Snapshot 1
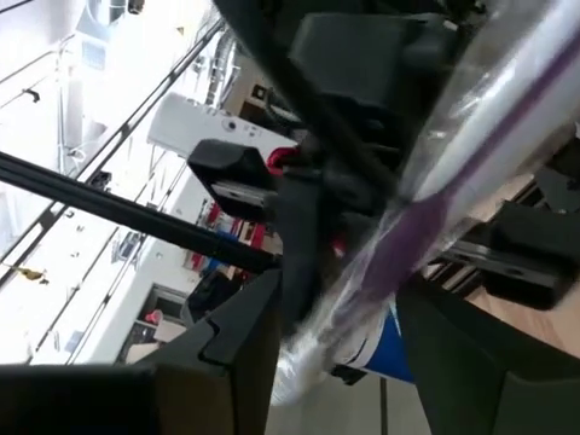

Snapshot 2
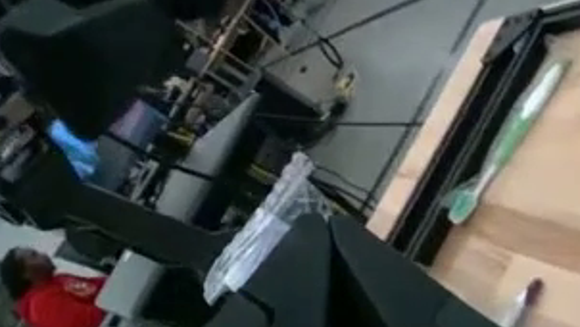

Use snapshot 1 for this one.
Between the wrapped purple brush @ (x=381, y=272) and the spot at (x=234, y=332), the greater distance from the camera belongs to the wrapped purple brush @ (x=381, y=272).
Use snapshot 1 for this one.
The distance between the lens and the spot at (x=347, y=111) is 0.14 m.
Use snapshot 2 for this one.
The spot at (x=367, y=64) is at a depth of 4.09 m.
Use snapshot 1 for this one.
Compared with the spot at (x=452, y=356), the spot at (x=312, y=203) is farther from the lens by 0.09 m.
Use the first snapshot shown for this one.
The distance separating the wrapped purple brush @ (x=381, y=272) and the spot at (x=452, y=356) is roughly 0.03 m.
